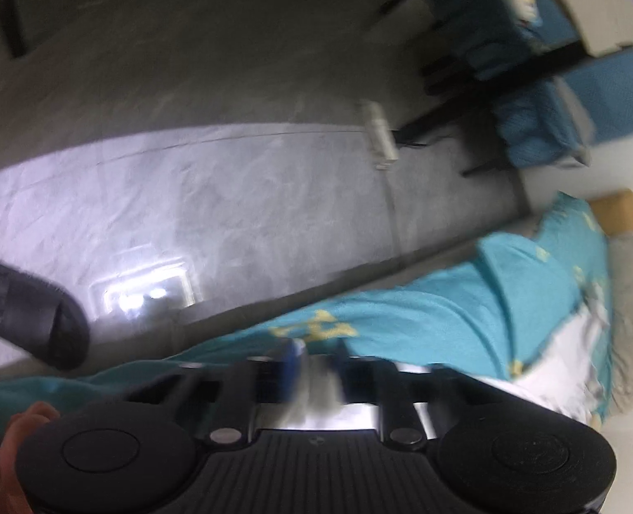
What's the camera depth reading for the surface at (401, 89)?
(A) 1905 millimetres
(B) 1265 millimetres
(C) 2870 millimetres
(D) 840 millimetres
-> (D) 840 millimetres
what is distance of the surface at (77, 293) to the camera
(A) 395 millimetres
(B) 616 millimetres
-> (A) 395 millimetres
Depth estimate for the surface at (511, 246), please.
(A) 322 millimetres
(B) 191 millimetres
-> (A) 322 millimetres
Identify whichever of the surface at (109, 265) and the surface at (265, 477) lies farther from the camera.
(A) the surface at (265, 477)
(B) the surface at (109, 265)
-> (B) the surface at (109, 265)
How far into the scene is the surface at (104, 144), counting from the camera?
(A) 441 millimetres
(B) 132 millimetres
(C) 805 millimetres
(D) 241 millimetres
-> (A) 441 millimetres
